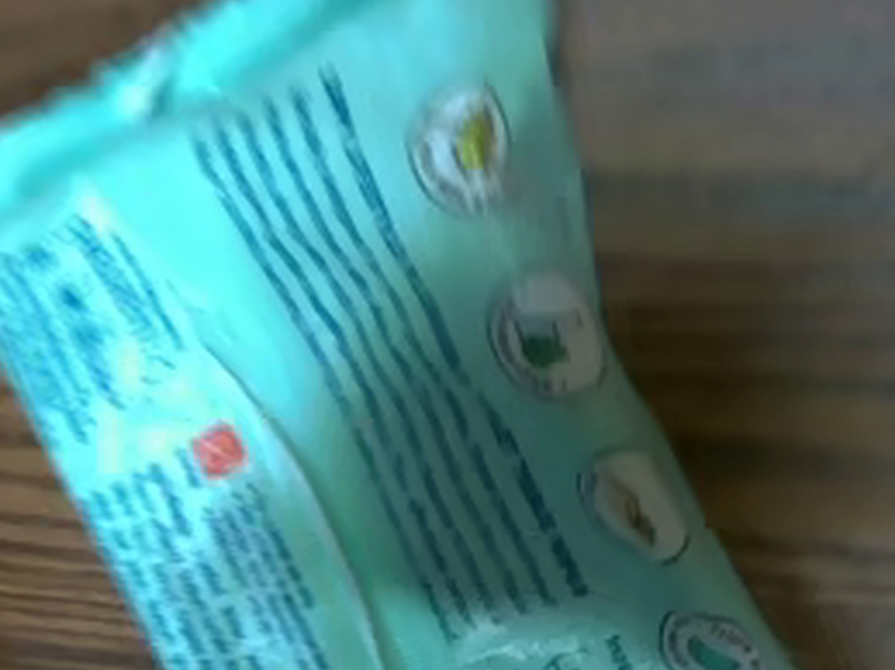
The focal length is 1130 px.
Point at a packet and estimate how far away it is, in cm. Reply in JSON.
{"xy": [260, 240], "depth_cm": 11.4}
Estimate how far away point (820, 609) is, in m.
0.134
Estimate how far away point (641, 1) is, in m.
0.129
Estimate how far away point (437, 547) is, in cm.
11.9
